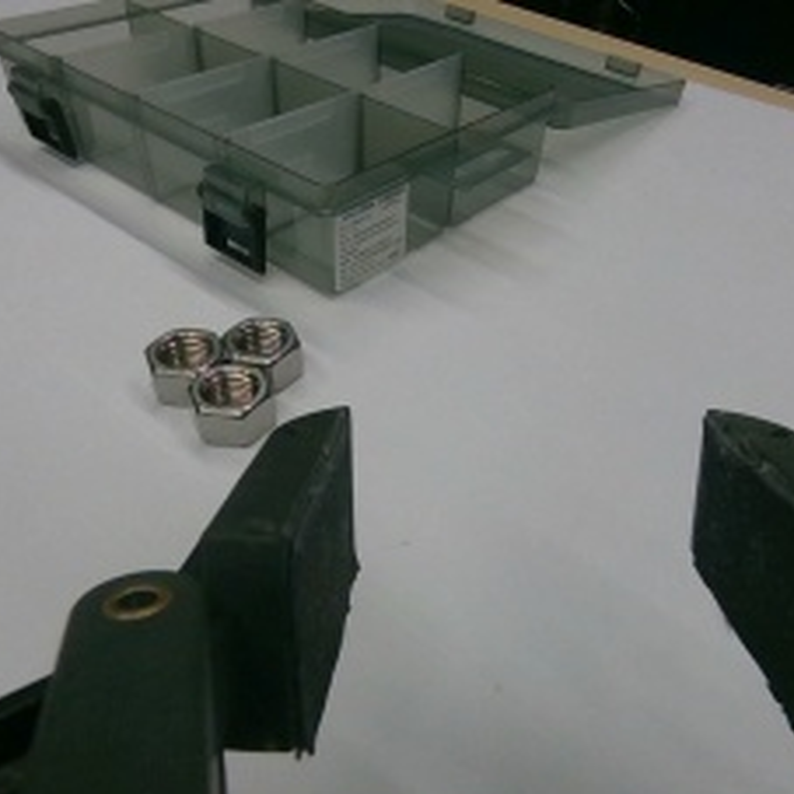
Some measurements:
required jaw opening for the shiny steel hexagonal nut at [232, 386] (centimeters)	2
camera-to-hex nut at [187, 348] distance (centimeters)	22
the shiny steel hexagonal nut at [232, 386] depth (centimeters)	21
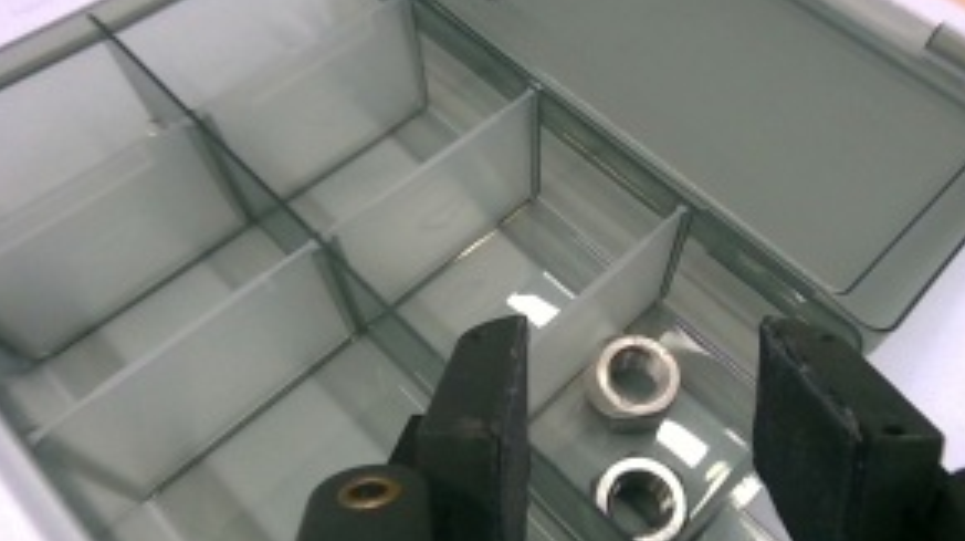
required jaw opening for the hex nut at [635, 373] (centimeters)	2
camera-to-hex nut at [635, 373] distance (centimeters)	18
